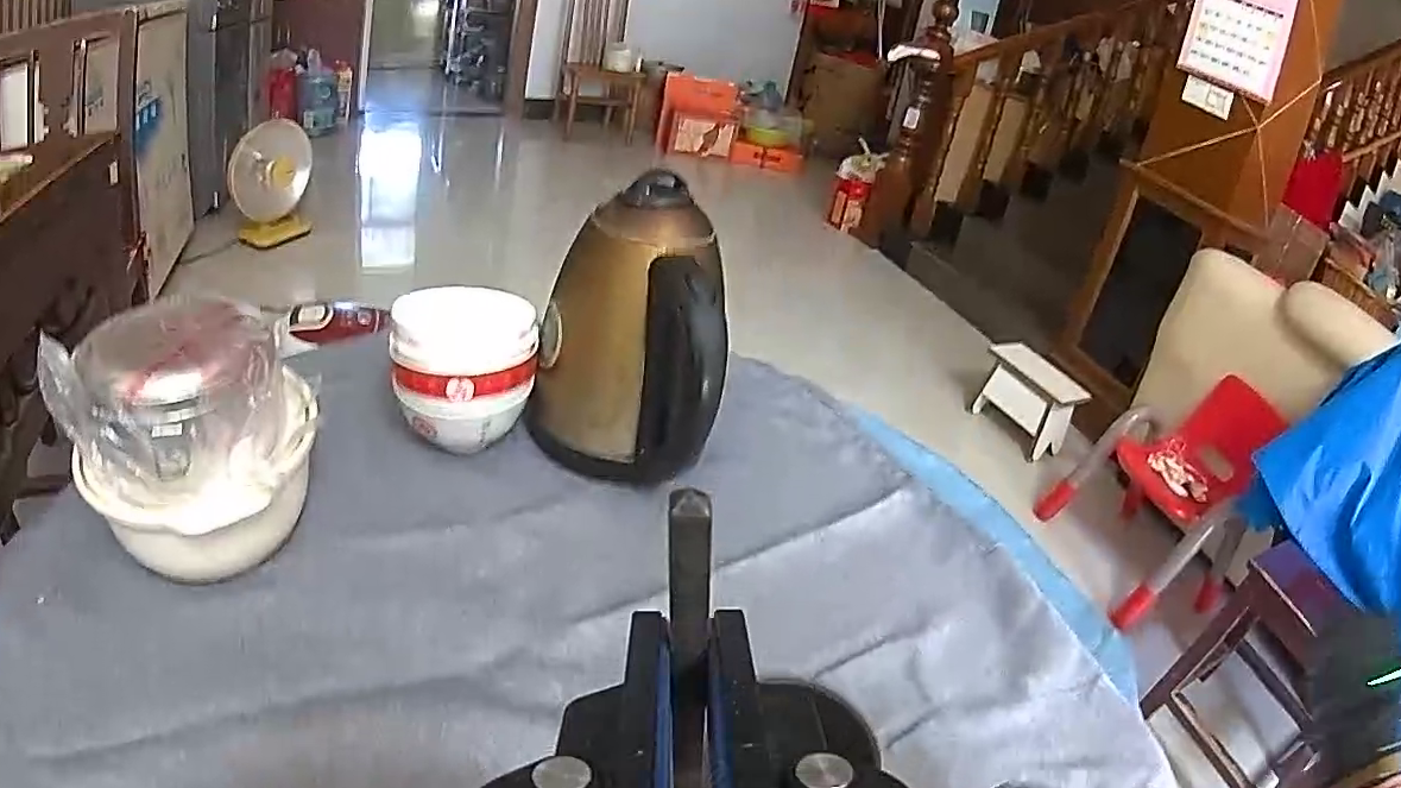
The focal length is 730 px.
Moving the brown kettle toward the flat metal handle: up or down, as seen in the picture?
Down
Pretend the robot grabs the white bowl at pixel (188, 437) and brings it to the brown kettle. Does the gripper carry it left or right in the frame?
Right
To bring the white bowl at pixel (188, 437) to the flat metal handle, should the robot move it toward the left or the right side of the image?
Right
